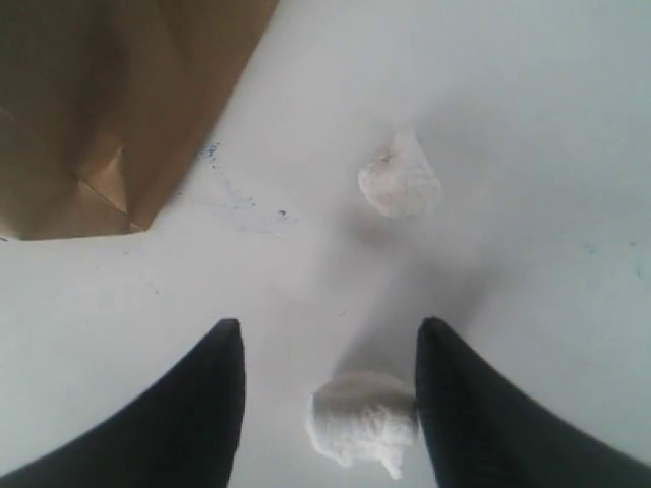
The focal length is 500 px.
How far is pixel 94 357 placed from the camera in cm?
15.5

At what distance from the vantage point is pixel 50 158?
0.429ft

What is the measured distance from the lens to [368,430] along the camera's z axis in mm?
120

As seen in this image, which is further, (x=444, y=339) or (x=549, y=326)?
(x=549, y=326)

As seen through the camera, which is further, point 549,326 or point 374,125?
point 374,125

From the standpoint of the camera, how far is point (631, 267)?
154 mm

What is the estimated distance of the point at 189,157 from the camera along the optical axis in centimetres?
16.9

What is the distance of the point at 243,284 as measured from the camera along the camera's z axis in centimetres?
15.6

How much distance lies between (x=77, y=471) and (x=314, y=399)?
71 millimetres

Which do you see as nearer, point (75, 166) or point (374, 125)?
point (75, 166)

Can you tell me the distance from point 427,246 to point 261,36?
103mm

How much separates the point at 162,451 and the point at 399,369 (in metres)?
0.089

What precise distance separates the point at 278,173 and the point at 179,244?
0.040m

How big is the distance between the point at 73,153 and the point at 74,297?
52 millimetres

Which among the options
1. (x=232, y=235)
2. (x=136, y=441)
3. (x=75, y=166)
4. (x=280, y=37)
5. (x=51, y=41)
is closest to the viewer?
(x=136, y=441)

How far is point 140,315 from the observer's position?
0.515 feet

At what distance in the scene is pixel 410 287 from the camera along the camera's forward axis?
15.4cm

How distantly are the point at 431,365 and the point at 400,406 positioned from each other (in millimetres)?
24

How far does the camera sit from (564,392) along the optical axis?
141mm

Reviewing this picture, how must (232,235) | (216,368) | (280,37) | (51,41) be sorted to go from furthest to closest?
1. (280,37)
2. (232,235)
3. (51,41)
4. (216,368)

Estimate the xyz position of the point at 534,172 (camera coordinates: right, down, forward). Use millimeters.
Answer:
(70, -16, 167)

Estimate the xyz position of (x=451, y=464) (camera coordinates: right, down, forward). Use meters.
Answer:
(0.023, 0.045, 0.093)

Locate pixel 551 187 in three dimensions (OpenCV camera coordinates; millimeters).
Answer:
(74, -11, 165)
